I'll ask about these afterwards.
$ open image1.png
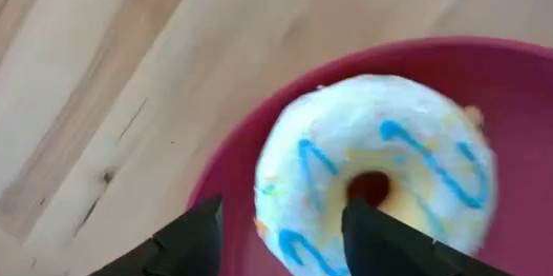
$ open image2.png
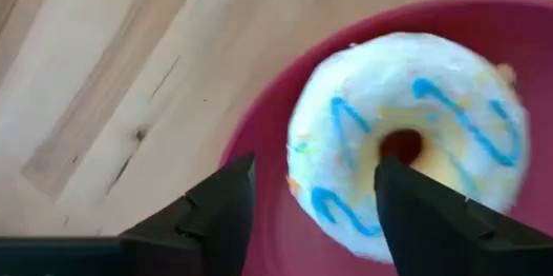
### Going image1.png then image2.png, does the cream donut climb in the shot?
yes

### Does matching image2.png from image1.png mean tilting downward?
yes

